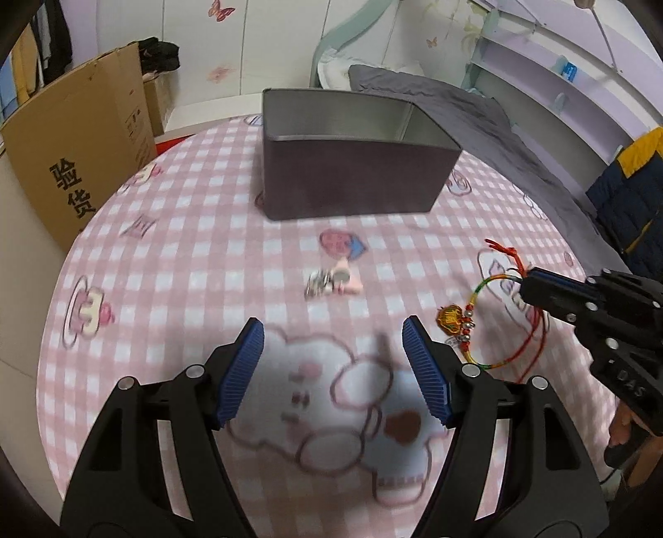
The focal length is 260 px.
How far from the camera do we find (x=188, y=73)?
0.840 m

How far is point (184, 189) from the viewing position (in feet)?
0.598

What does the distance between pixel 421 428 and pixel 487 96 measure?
2.015m

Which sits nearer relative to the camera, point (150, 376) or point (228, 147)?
point (150, 376)

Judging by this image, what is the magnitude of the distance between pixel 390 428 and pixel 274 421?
0.059 meters

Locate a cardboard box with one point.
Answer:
(78,157)

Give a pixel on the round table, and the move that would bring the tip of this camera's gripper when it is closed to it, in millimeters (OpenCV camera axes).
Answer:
(165, 248), offset (-114, -39, 18)

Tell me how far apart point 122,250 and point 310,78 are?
1366 millimetres

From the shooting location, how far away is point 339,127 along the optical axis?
8.68 inches

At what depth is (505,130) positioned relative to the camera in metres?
1.075

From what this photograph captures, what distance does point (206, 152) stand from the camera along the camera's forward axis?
21.6cm

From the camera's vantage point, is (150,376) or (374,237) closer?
(150,376)

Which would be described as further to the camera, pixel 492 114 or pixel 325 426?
pixel 492 114

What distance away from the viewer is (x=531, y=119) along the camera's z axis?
41.81 inches

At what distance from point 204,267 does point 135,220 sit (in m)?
0.083

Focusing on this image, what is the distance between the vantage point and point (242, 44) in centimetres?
84.0

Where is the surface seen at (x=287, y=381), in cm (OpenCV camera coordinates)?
(-2.3, 6.4, 11.7)

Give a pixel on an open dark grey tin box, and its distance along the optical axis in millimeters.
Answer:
(352,166), 153 millimeters

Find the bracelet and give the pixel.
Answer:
(476,323)

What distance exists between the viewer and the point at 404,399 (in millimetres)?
118

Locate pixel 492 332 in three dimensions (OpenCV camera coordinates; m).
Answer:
(0.112, 0.055, 0.150)
